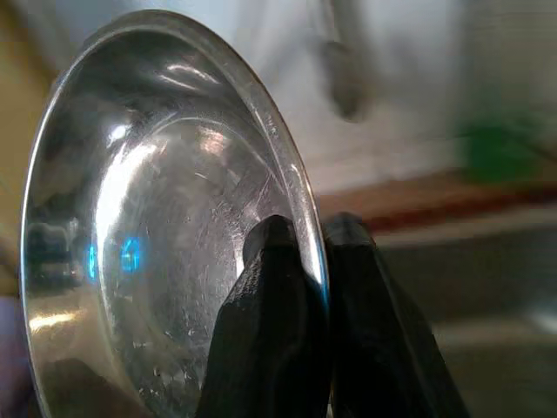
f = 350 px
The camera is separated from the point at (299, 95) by 34.1 cm.
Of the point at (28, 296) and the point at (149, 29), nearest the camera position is the point at (149, 29).
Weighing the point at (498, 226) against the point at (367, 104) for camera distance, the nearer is the point at (498, 226).
